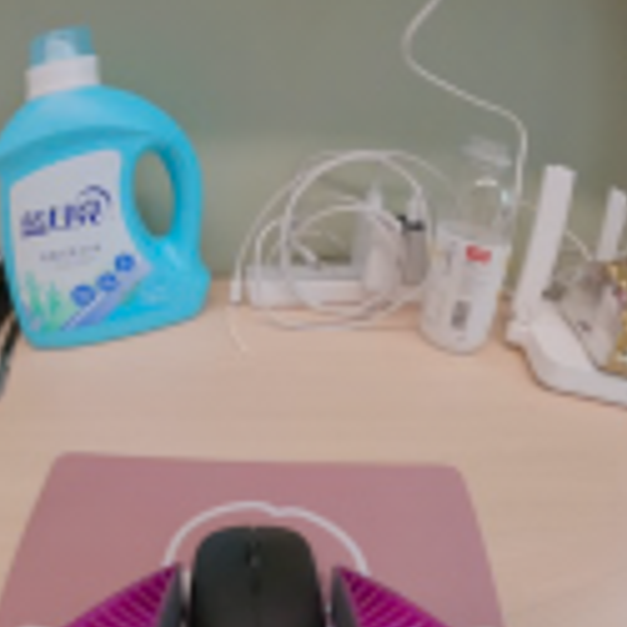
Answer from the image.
measured depth of point x=152, y=549	190 millimeters.
Distance (point x=443, y=158, point x=152, y=549)	437 millimeters.
point x=443, y=158 camera range	433 millimeters.
point x=37, y=474–point x=168, y=463 distance	88 millimeters.
